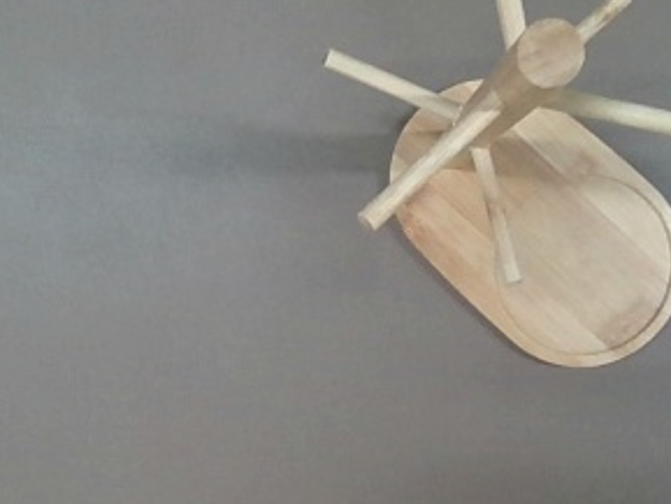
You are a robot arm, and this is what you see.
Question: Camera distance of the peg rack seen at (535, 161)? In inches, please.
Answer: The depth is 24.0 in.

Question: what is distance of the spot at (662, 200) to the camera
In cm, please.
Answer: 61.0 cm from the camera.

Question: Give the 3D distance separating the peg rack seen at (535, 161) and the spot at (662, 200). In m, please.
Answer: Close to 0.090 m.

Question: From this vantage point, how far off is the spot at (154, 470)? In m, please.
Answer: 0.619 m or so.

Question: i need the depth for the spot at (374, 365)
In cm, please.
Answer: The camera is 61.9 cm from the spot at (374, 365).

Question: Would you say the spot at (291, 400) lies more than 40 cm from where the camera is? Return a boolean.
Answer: True

